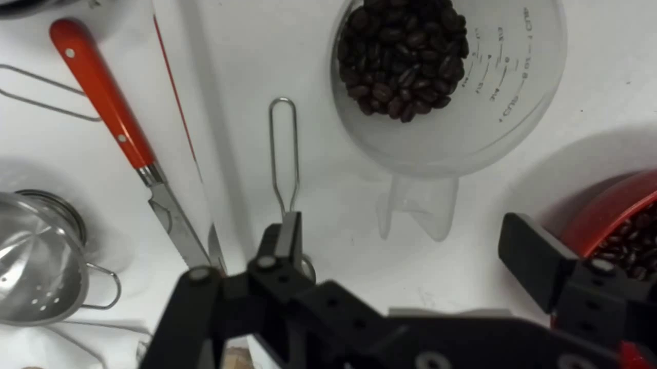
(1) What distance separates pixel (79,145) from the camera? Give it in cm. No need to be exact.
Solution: 24 cm
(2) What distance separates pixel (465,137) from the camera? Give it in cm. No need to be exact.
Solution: 23 cm
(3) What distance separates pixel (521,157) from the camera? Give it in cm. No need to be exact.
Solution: 24 cm
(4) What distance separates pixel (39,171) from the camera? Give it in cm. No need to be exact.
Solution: 24 cm
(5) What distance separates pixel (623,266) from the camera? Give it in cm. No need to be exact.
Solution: 25 cm
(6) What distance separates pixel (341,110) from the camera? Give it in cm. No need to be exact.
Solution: 23 cm
